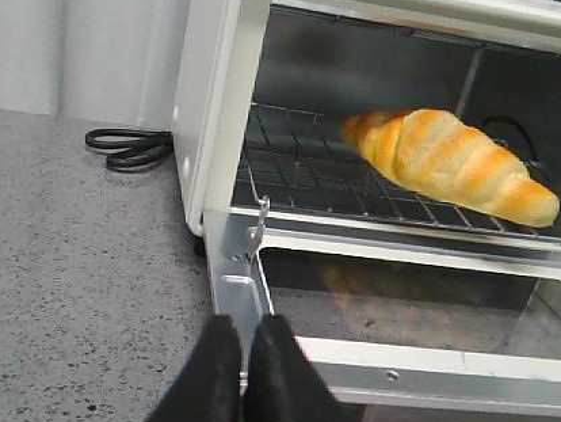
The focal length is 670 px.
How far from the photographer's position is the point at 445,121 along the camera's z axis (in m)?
0.446

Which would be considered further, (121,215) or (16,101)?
(16,101)

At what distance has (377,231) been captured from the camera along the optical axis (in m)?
0.463

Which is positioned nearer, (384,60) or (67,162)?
(67,162)

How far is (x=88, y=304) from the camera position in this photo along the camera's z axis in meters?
0.386

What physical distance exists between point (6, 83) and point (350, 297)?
1.338 ft

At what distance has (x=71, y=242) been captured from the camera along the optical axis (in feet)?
1.460

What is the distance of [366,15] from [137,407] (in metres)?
0.255

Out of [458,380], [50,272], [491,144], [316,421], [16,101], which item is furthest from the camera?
[16,101]

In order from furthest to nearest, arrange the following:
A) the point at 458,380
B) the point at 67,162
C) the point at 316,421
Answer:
the point at 67,162 > the point at 458,380 > the point at 316,421

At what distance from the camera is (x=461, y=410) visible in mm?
336

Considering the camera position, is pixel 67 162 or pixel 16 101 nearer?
pixel 67 162

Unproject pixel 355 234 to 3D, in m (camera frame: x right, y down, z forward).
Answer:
(0.050, 0.015, 0.453)

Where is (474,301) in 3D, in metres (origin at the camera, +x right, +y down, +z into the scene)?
(0.137, 0.064, 0.486)

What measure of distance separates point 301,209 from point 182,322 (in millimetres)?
120

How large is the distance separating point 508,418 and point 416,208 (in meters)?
0.183

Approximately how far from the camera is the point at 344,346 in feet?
1.130

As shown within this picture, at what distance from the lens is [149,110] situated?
26.84 inches

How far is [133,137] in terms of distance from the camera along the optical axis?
61.8 cm

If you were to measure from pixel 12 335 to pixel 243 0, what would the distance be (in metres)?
0.223

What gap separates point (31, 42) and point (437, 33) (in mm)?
397

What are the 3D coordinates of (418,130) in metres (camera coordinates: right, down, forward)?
(0.090, -0.053, 0.443)

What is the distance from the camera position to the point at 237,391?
3.48 inches
